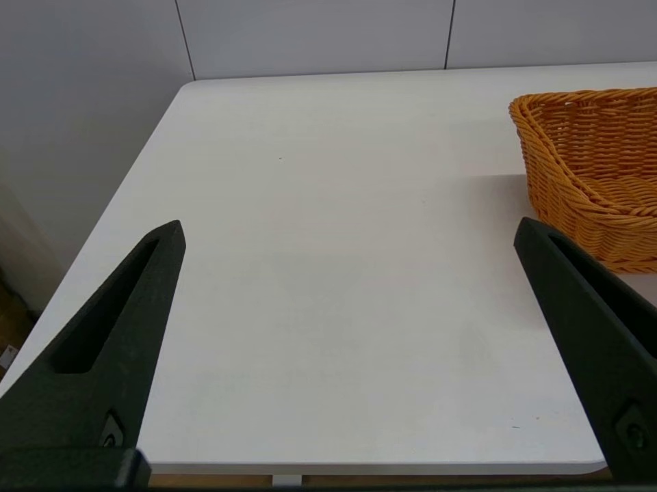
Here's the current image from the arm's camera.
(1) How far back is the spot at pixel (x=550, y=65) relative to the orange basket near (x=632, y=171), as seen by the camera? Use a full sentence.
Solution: Along the optical axis, the spot at pixel (x=550, y=65) is offset behind the orange basket near (x=632, y=171) by 21 centimeters.
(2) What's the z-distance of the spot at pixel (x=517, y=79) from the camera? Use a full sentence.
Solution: Looking through the camera, the spot at pixel (x=517, y=79) is about 66 centimeters away.
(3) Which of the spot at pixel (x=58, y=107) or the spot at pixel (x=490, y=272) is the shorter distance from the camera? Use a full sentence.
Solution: In this photo, of the spot at pixel (x=58, y=107) and the spot at pixel (x=490, y=272), the one closer to the camera is the spot at pixel (x=490, y=272).
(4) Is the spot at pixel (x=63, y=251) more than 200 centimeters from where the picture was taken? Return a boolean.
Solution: False
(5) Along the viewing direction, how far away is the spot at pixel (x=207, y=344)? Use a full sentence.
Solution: The camera's distance to the spot at pixel (x=207, y=344) comes out to 33 centimeters.
